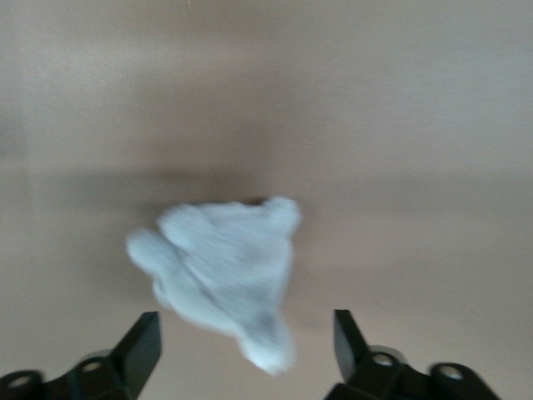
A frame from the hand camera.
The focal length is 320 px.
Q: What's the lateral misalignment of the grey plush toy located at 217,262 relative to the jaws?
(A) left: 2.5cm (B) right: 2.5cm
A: A
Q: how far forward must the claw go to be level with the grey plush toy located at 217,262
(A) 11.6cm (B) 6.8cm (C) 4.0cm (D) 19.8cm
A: B
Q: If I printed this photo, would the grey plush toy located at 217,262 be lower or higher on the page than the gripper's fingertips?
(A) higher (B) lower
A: A
